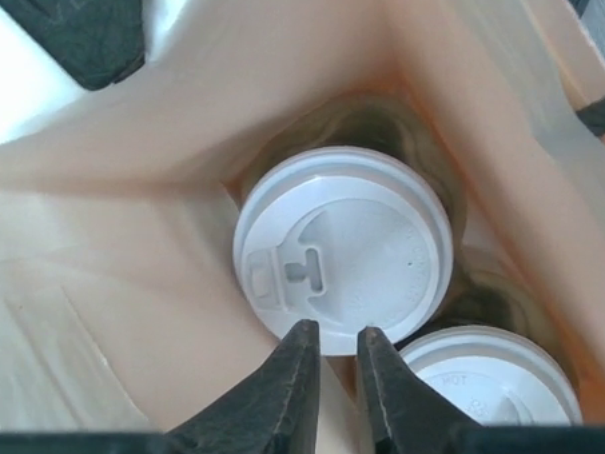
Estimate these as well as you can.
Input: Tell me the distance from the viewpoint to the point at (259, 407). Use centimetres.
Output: 9.0 centimetres
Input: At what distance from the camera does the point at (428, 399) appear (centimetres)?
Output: 9.1 centimetres
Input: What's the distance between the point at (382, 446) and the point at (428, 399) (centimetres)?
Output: 2.0 centimetres
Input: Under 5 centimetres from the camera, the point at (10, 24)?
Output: No
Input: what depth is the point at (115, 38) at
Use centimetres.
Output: 10.5 centimetres
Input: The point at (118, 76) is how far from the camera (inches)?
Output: 4.3 inches
